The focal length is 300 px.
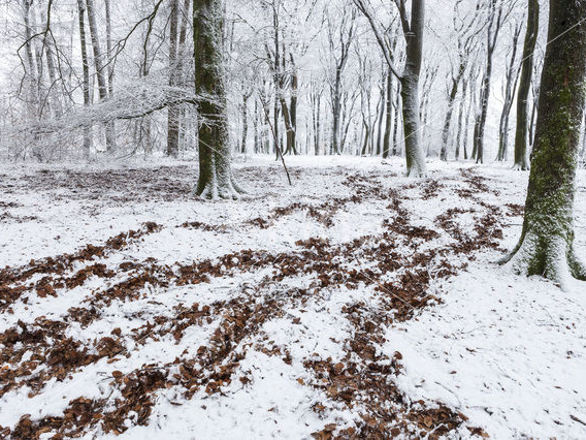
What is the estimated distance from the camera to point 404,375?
2.15 meters

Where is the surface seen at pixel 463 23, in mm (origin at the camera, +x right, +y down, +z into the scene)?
(8981, -10323, 15772)

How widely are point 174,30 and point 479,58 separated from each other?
18628mm

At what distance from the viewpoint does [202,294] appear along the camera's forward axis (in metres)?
3.19

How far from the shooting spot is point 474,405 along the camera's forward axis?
1866mm

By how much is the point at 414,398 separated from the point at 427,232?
12.0ft

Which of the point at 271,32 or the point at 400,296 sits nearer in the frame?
the point at 400,296

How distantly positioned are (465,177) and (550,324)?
910 cm

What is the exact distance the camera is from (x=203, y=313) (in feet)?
9.28

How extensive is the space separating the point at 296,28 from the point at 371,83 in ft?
35.4

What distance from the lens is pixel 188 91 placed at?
241 inches

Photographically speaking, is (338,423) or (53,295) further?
(53,295)

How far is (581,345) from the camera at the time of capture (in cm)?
232

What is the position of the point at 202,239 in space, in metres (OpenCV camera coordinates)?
(-1.37, 0.29, 4.69)

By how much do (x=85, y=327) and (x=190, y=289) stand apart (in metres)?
0.96

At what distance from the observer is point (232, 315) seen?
282cm

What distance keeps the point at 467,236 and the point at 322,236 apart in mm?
2393

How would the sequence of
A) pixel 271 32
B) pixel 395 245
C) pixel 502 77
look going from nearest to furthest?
pixel 395 245, pixel 271 32, pixel 502 77

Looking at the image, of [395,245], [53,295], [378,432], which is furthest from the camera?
[395,245]

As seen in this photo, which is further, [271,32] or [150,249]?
[271,32]

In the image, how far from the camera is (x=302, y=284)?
3.46 metres

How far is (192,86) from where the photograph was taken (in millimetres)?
7261

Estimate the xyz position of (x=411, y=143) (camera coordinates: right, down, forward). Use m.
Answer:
(3.82, -2.48, 9.73)
